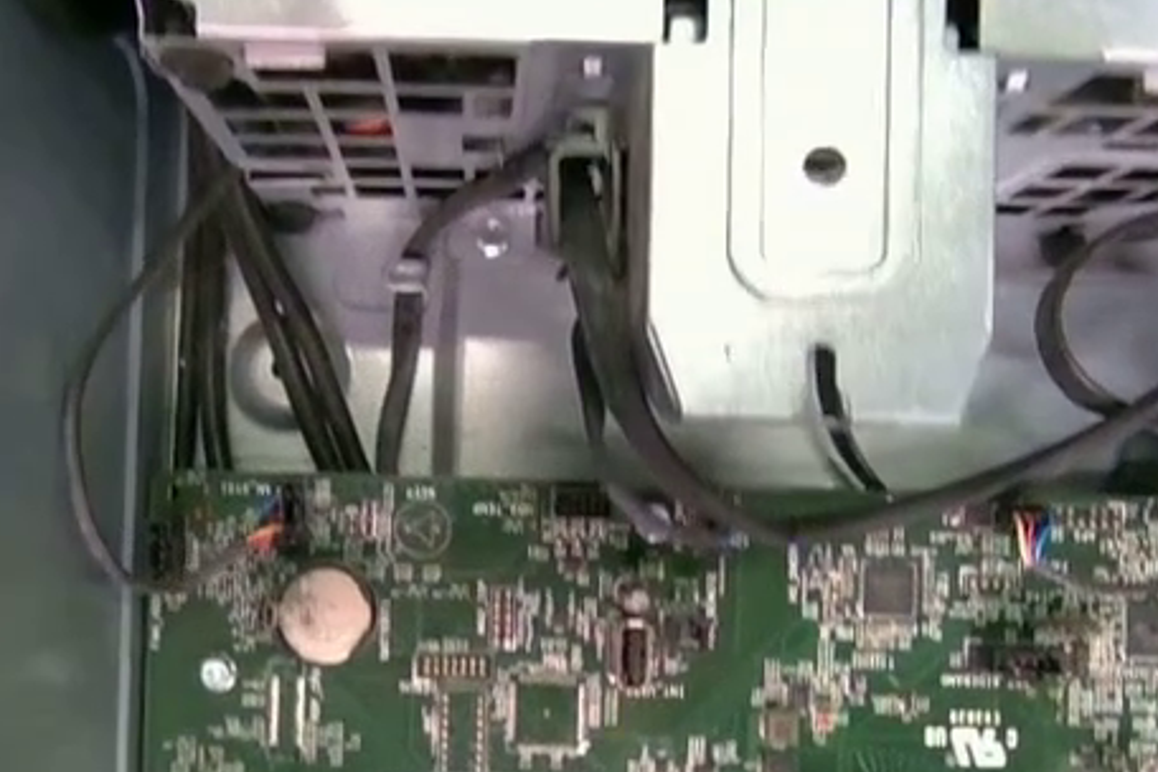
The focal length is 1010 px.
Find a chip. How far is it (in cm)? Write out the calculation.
Pixel: (1154, 620)
Opposite edges: (1154, 600), (1154, 664)
Apparent size = 664 − 600 = 64 px
Actual size ≈ 1.4 cm
Depth = focal length × actual size ÷ apparent size = 1010 × 1.4 ÷ 64 = 22.1 cm
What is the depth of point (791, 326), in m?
0.139
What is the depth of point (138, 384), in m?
0.218
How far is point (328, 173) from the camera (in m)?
0.211
